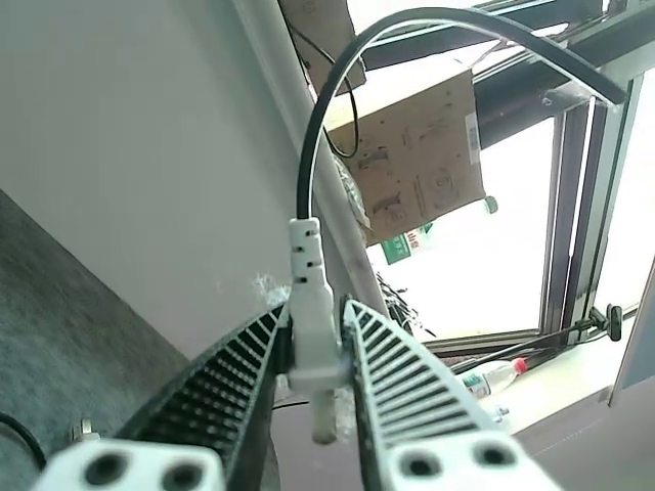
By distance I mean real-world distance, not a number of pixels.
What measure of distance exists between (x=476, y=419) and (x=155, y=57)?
0.355 m

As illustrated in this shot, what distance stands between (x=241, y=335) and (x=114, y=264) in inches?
15.34

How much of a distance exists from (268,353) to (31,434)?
294 mm

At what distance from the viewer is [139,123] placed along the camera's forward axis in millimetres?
377

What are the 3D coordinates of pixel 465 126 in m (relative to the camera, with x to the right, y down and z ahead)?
(0.154, -0.134, 0.516)

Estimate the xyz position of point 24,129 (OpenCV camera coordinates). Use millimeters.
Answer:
(-234, -91, 359)

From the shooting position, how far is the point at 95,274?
0.458 metres

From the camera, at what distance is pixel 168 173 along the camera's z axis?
0.409 meters

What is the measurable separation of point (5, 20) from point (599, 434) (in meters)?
1.470

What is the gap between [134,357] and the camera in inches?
18.82

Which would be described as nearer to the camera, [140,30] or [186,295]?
[140,30]

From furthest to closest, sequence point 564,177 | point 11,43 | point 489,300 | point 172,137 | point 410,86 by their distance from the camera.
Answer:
point 489,300
point 564,177
point 410,86
point 172,137
point 11,43

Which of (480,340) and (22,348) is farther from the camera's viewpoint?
(480,340)

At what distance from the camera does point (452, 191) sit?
0.561m

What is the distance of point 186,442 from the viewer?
3.14 inches

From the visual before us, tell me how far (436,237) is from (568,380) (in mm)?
860

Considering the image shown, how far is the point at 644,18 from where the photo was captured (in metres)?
0.639

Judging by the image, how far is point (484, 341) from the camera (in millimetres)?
1415

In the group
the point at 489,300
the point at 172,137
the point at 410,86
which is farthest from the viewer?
the point at 489,300

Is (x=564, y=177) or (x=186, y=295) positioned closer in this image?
(x=186, y=295)

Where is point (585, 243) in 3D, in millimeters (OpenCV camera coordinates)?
(635, -8, 1137)

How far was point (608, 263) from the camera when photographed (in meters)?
1.200
